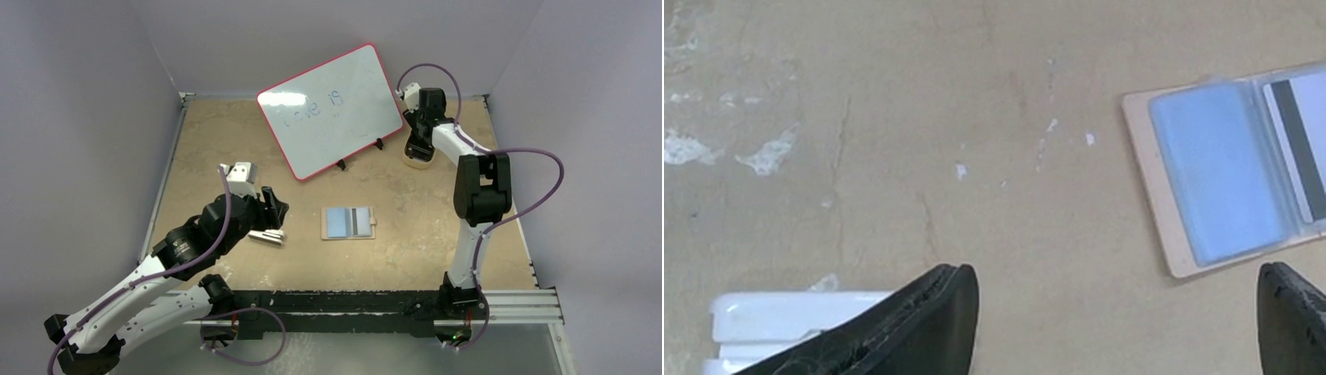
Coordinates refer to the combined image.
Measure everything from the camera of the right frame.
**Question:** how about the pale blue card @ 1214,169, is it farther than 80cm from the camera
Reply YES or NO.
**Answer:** NO.

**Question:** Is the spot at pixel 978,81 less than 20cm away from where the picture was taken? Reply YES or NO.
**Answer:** NO.

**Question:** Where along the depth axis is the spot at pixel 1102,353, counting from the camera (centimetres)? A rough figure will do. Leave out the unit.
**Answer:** 36

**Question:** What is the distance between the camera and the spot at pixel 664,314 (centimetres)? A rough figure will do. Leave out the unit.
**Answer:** 34

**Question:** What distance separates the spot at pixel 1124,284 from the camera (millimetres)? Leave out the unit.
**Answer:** 372

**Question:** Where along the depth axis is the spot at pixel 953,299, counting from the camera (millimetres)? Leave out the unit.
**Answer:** 132

